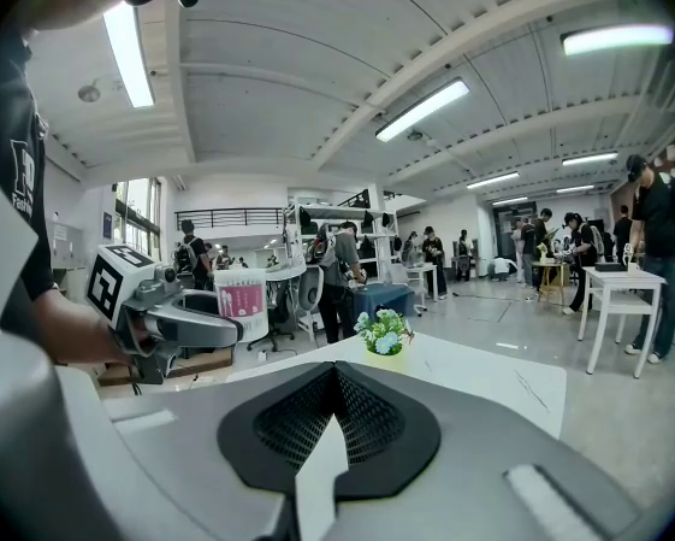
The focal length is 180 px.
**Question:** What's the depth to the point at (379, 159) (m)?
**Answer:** Roughly 3.14 m from the viewpoint.

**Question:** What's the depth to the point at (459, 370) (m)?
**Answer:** Roughly 0.40 m from the viewpoint.

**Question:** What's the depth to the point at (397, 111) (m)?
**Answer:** Roughly 1.84 m from the viewpoint.

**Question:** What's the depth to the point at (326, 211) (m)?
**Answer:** Roughly 2.64 m from the viewpoint.

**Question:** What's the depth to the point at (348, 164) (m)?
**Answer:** Roughly 3.25 m from the viewpoint.

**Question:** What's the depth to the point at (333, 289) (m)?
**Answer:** Roughly 1.73 m from the viewpoint.

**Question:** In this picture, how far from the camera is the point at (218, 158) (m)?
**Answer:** Looks like 2.17 m.

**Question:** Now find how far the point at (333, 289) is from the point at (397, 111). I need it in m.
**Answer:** It comes to 2.38 m.

